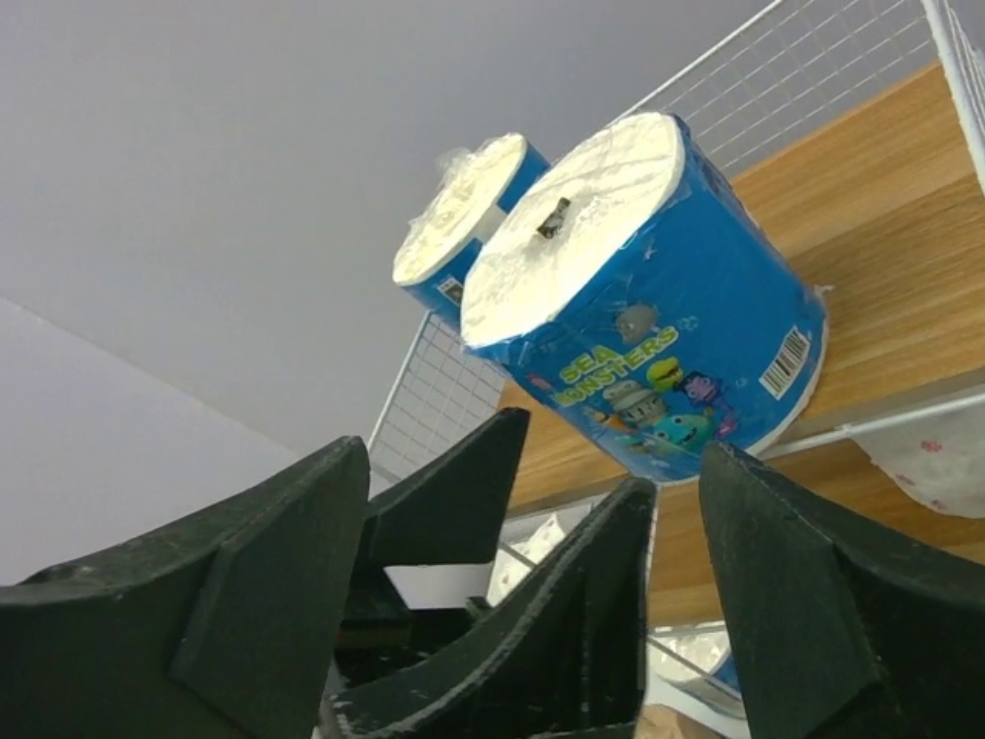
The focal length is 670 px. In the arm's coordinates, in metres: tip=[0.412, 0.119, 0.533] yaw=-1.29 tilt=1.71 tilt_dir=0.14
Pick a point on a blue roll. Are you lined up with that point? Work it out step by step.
Blue roll: pixel (639, 307)
Going straight down, the gripper lands at: (799, 637)
Offset right in the picture ≈ 0.017 m (as if seen from straight overhead; perspective puts the point's pixel left of the landing spot)
Offset up in the picture ≈ 0.071 m
Picture right, in the arm's axes = (cos(yaw), sin(yaw)) = (cos(-1.29), sin(-1.29)) = (0.277, -0.961)
Picture up, in the arm's axes = (-sin(yaw), cos(yaw)) = (0.961, 0.277)
Move = offset right · picture right + offset up · picture up = 0.017 · (0.277, -0.961) + 0.071 · (0.961, 0.277) = (0.073, 0.003) m
New position = tip + move = (0.412, 0.119) + (0.073, 0.003) = (0.485, 0.122) m
Length of the move = √(0.073² + 0.003²) = 0.073 m
Lined up (within 0.02 m)? 0.073 ≥ 0.02, so no
